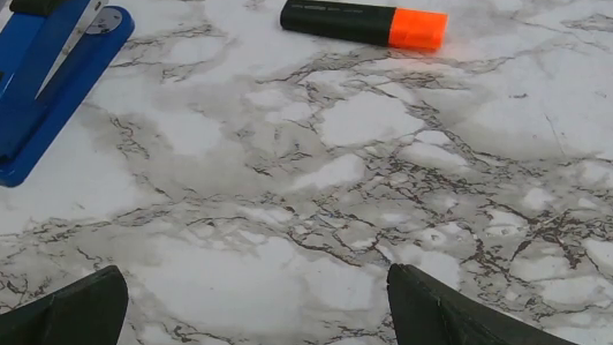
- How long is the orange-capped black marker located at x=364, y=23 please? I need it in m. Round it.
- Maybe 0.10 metres.
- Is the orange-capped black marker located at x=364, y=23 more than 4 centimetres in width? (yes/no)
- no
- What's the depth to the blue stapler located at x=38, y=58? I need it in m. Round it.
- The depth is 0.25 metres.
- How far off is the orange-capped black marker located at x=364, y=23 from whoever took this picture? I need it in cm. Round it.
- 28 centimetres, roughly.
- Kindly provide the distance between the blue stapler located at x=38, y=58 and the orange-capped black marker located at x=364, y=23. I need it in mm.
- My estimate is 193 millimetres.
